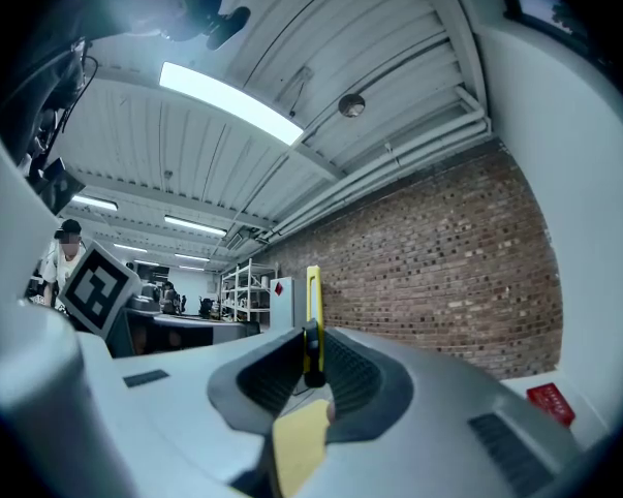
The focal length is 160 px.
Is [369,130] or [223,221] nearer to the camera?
[369,130]

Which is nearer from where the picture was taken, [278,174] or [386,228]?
[386,228]

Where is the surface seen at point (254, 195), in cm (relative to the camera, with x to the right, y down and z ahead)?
(-91.5, -85.3, 236.6)

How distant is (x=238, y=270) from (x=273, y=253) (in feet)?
2.86

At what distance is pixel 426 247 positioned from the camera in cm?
127.7

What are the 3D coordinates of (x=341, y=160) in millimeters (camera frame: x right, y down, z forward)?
(368, -1102, 1773)

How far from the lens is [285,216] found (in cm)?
296.8

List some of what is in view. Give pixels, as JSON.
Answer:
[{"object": "utility knife", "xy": [311, 324]}]

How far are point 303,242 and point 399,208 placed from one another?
164.4cm

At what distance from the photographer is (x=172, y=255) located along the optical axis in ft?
12.64

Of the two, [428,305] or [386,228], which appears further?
[386,228]

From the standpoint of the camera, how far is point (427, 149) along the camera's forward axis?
3.555 ft

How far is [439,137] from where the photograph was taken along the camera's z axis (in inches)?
38.14

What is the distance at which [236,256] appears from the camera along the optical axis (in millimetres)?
4489

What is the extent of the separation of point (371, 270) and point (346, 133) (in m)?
1.51

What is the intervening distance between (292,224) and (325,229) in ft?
1.90

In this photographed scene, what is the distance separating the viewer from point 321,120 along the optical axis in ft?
4.12

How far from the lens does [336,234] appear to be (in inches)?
85.35
